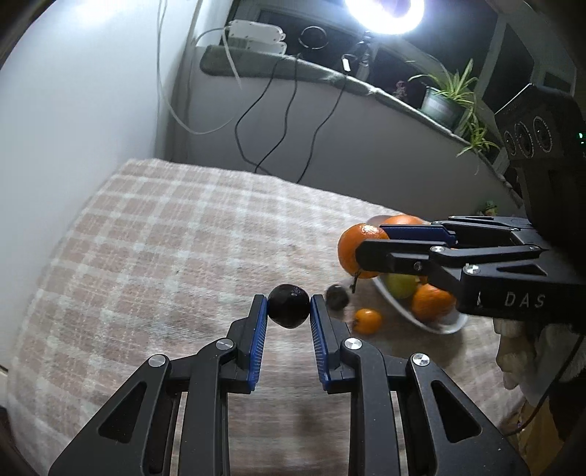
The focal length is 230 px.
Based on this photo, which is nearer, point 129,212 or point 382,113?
point 129,212

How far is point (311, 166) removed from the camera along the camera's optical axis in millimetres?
605

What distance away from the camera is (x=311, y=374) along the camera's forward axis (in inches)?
5.96

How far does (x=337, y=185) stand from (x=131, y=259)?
594 millimetres

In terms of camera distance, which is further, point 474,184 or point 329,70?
point 474,184

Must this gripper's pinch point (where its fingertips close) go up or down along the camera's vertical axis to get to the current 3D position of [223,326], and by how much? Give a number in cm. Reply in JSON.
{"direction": "down", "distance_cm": 3.0}

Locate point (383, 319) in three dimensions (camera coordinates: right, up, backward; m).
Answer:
(0.096, -0.078, -0.207)

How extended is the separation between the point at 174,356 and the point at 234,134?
520 millimetres

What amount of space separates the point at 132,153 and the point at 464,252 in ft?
1.529

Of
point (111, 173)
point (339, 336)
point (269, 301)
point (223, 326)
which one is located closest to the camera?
point (339, 336)

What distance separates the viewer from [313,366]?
6.17 inches

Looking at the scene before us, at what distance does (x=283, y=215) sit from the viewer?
278 millimetres

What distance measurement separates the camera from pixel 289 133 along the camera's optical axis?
520 millimetres

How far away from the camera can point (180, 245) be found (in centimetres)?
20.2

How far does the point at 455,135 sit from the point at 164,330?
852mm

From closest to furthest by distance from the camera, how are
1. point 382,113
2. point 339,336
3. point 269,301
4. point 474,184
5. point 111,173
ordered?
point 339,336, point 269,301, point 111,173, point 382,113, point 474,184

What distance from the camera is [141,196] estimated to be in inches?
9.03

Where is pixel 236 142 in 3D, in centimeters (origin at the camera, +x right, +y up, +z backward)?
(-13.4, 25.7, -52.6)

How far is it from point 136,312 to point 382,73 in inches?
57.89

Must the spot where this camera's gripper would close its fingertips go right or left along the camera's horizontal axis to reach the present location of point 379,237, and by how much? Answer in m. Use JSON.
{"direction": "right", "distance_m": 0.060}

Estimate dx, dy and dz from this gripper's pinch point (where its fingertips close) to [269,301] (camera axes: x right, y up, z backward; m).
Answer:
(-0.010, 0.004, 0.012)

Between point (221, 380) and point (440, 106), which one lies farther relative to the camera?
point (440, 106)

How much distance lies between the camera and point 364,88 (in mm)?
442

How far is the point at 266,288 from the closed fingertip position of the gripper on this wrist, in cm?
7.2

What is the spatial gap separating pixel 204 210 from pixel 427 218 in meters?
0.832

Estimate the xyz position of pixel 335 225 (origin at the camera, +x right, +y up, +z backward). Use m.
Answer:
(0.062, 0.024, -0.296)

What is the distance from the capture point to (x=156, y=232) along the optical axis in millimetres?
203
